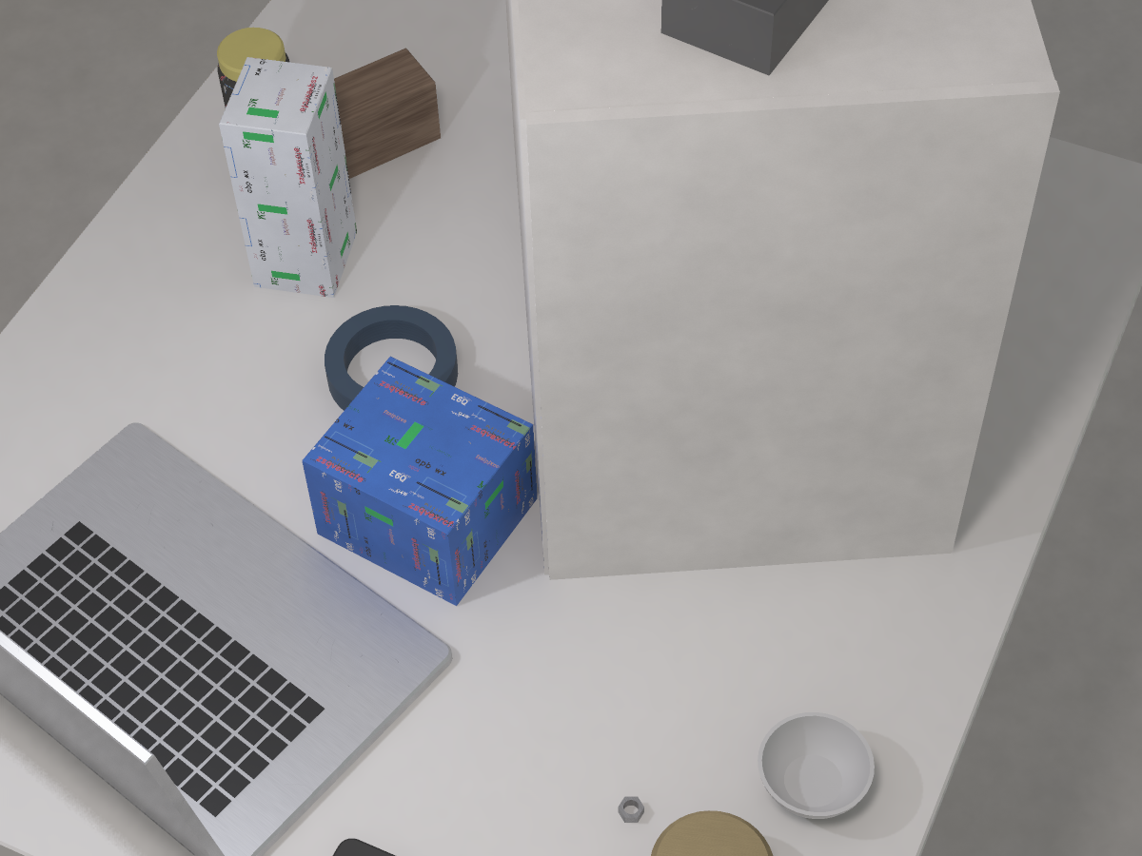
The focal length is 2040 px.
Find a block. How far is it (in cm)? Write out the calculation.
Pixel: (385, 110)
Edge pixels: (365, 66), (402, 154)
Span in the image = √((402 − 365)² + (154 − 66)²) = 95 px
Actual span ≈ 8.5 cm
Distance from the camera = focal length × actual span / span in the image = 2040 × 8.5 / 95 = 182.5 cm
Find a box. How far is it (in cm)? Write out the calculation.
Pixel: (422, 479)
Edge pixels: (328, 428), (516, 526)
Span in the image = √((516 − 328)² + (526 − 428)²) = 212 px
Actual span ≈ 16.6 cm
Distance from the camera = focal length × actual span / span in the image = 2040 × 16.6 / 212 = 159.7 cm
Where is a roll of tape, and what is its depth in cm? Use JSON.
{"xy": [382, 329], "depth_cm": 169.6}
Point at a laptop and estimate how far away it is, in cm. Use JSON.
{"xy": [197, 647], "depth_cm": 151.4}
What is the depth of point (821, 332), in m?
1.343
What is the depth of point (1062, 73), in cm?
307.2
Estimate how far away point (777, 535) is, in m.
1.532
